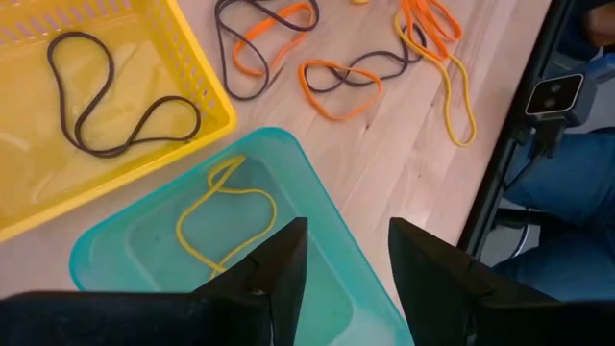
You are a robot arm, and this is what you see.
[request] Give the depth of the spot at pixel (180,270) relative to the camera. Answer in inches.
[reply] 8.5 inches.
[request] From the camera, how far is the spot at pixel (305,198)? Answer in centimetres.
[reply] 23.7 centimetres.
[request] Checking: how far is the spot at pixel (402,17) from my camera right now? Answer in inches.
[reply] 11.2 inches.
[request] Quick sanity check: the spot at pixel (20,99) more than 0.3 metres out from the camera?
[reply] No.
